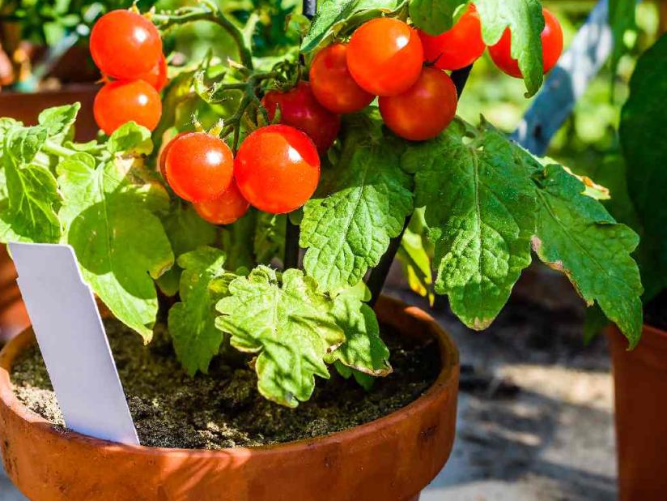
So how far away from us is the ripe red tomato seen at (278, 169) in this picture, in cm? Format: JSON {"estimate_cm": 48.4}
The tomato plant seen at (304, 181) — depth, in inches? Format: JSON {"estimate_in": 19.3}
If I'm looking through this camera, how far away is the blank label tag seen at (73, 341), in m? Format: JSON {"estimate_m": 0.494}
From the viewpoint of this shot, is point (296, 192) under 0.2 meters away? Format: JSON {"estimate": false}
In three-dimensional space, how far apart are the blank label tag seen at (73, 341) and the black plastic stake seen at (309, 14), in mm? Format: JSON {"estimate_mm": 168}
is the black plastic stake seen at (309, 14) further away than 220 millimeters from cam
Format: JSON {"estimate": true}
